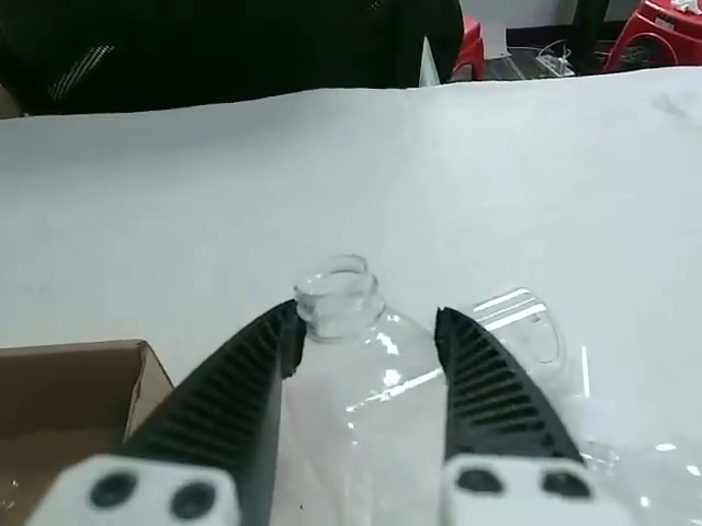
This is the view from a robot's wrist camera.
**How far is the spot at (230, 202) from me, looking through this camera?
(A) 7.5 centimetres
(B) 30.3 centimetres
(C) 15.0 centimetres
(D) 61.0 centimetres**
(B) 30.3 centimetres

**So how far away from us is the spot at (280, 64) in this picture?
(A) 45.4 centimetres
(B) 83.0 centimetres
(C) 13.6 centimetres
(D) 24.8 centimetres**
(A) 45.4 centimetres

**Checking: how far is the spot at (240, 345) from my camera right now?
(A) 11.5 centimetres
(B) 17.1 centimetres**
(A) 11.5 centimetres

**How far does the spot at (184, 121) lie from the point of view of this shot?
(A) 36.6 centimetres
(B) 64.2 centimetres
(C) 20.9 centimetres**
(A) 36.6 centimetres

